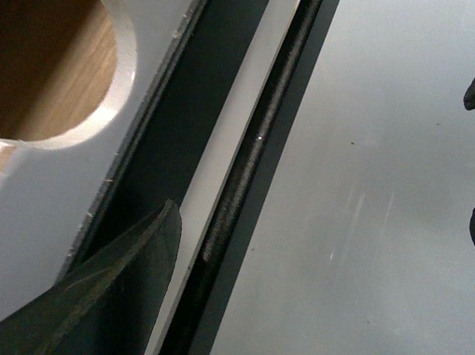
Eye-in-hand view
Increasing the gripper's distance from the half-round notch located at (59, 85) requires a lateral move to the right.
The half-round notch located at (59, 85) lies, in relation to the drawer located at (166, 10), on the left side of it in the image.
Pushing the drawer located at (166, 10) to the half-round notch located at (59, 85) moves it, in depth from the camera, farther
